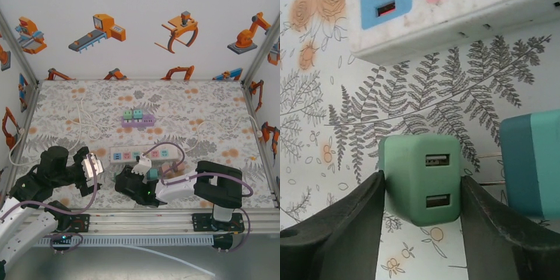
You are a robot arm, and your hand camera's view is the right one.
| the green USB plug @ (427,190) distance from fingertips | 2.3 cm |
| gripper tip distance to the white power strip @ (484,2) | 8.6 cm |
